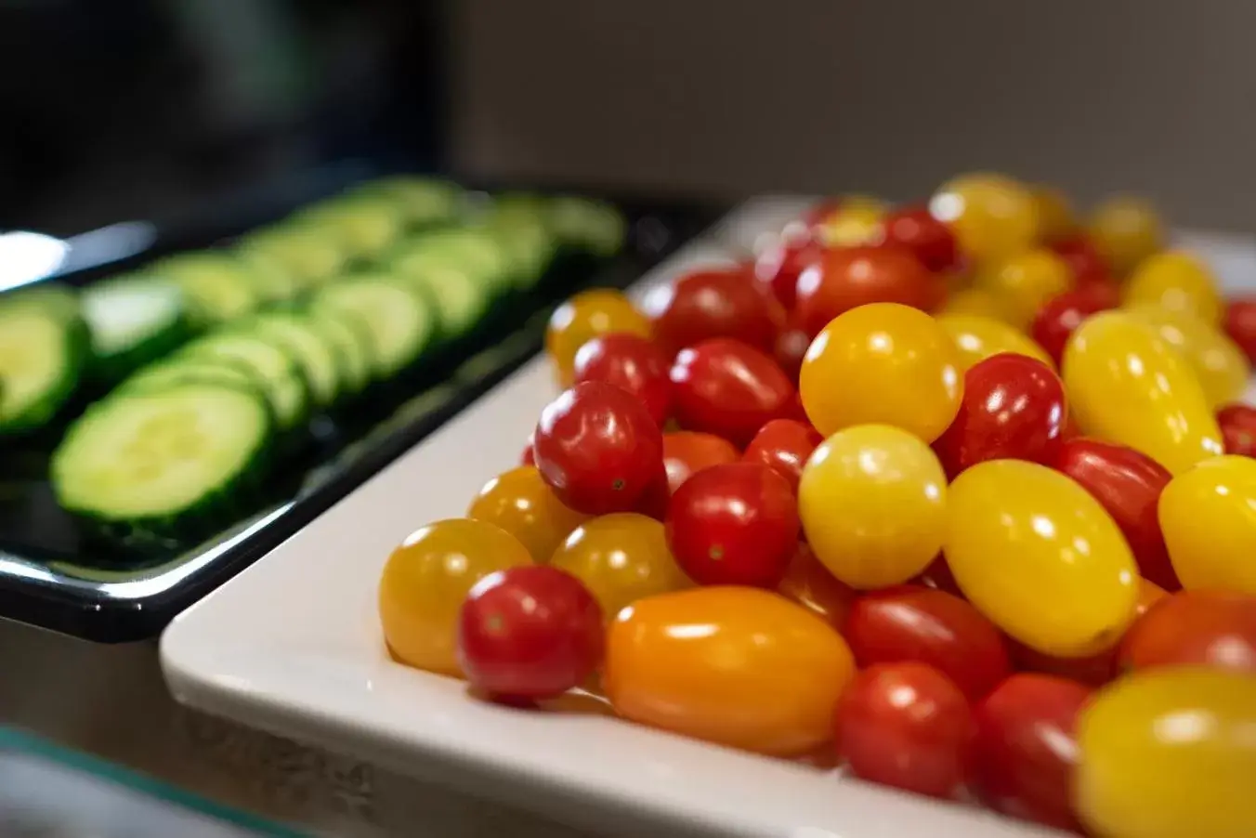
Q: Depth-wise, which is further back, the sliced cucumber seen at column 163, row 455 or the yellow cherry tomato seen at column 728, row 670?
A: The sliced cucumber.
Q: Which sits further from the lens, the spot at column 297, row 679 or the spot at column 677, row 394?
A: The spot at column 677, row 394.
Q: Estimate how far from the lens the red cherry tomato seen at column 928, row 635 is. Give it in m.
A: About 0.266 m.
